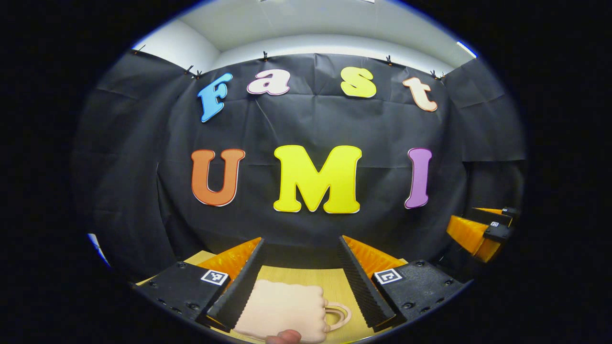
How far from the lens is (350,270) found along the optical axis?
90mm

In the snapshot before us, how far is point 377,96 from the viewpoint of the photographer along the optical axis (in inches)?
21.67

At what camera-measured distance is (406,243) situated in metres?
0.508

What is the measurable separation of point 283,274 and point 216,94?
40.56 inches

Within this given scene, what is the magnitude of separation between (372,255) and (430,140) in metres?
0.725

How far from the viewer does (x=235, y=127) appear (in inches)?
22.75

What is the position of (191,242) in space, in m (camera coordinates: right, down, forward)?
(-0.582, 0.405, 0.537)

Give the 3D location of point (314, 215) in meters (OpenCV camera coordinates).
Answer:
(0.035, 0.173, 0.531)

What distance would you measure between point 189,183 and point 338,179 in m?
0.674

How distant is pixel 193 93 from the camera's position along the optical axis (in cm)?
60.4

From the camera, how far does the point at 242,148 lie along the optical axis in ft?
1.866

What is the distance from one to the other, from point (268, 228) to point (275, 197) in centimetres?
13.8

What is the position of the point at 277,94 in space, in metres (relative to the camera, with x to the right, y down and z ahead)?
(-0.121, -0.393, 0.575)

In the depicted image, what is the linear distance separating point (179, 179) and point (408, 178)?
103.8 centimetres

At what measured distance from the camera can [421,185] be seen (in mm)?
511

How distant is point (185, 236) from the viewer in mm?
530

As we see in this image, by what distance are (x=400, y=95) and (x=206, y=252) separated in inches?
51.78

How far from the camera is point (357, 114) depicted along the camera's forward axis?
55.0 centimetres
